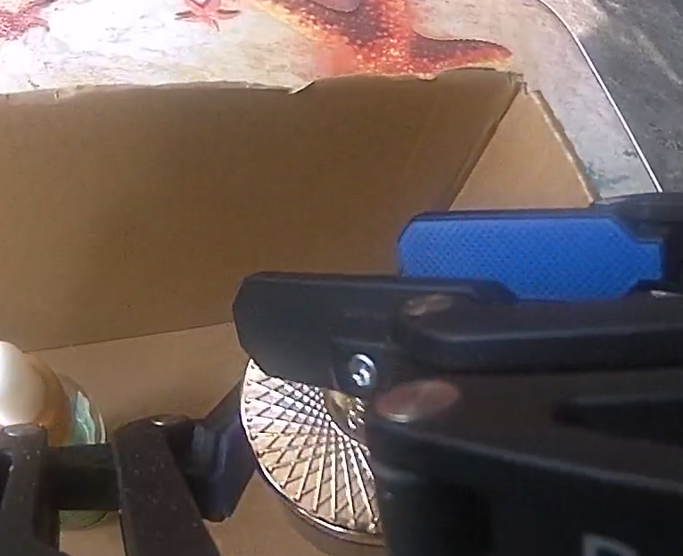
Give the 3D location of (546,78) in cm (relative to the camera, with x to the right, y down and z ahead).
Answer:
(11.9, -11.6, 36.6)

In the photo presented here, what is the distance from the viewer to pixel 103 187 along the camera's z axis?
159 mm

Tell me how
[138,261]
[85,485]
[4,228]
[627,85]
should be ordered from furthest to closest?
[627,85], [138,261], [4,228], [85,485]

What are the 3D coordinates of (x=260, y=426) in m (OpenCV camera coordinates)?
(-0.015, 0.027, 0.119)

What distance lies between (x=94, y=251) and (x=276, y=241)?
5.6cm

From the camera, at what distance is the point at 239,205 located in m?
0.182

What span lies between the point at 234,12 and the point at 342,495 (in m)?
0.284

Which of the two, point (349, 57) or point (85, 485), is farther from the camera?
point (349, 57)

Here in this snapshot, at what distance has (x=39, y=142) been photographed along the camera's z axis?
13.8 cm

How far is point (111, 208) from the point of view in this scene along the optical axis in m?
0.165

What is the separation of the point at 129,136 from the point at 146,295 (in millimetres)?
73

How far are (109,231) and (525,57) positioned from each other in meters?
0.285

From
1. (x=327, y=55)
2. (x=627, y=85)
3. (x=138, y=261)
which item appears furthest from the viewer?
(x=627, y=85)

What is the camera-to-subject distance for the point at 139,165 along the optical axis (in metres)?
0.156

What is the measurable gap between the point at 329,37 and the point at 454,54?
0.072m

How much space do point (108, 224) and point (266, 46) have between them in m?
0.182

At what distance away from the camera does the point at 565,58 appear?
382 millimetres

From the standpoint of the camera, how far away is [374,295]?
4.17 inches

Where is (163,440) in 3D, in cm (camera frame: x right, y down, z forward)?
(-2.8, 2.6, 10.2)

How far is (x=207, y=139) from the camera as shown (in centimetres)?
15.6

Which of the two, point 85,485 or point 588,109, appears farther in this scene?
point 588,109

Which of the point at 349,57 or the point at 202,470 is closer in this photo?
the point at 202,470

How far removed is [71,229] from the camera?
167mm
